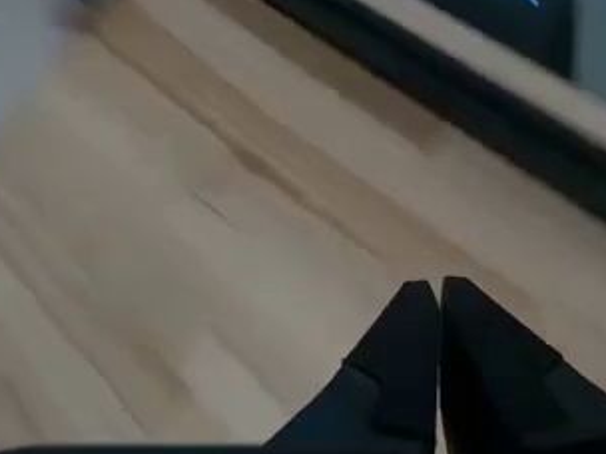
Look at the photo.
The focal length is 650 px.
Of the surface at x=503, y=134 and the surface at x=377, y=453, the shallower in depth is the surface at x=377, y=453.
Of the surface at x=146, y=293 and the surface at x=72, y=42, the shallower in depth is the surface at x=146, y=293.
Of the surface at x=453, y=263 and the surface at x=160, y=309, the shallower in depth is the surface at x=453, y=263.
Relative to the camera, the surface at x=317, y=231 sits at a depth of 276 millimetres.
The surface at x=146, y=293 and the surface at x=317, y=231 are 83 millimetres apart.
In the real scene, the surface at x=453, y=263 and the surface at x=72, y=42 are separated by 240 millimetres, point to point.
